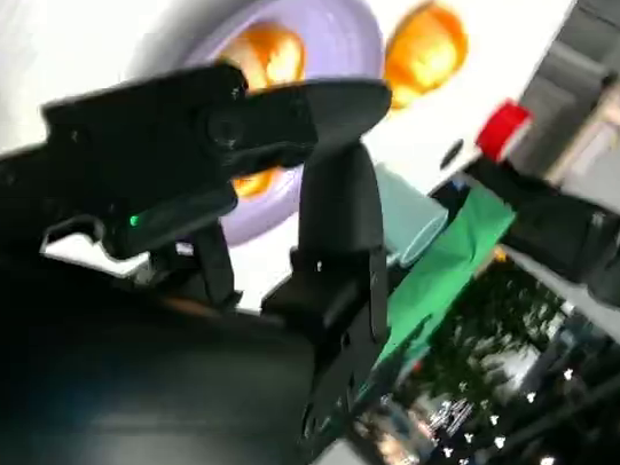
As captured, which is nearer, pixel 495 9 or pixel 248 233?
pixel 248 233

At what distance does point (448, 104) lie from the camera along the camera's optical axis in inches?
22.15

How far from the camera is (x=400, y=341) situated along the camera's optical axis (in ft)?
3.509

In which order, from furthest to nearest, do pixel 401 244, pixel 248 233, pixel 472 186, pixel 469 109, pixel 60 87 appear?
pixel 472 186, pixel 469 109, pixel 401 244, pixel 248 233, pixel 60 87

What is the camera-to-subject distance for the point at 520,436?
5.129 metres

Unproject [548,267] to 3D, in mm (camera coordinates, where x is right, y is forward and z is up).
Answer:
(767, 1416, -112)

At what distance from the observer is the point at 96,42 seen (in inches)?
7.73

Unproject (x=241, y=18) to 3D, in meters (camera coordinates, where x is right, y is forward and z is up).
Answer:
(-0.033, 0.218, 0.103)

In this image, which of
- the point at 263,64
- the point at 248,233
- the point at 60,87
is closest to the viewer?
the point at 60,87

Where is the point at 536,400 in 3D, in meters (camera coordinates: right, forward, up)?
(2.639, 5.088, -1.957)

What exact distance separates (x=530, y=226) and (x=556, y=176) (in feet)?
2.860

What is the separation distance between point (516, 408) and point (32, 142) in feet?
19.551

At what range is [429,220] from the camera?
1.554 ft

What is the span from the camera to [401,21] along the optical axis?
358 mm

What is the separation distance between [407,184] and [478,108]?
0.818ft

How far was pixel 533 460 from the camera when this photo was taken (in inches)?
199.66

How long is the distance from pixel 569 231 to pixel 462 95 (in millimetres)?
1016

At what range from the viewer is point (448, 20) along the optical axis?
36.3 cm

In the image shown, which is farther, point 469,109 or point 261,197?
point 469,109

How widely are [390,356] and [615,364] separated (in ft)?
16.192

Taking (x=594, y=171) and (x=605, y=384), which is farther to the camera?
(x=605, y=384)

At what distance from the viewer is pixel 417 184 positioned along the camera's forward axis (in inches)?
27.47

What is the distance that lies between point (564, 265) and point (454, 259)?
520mm
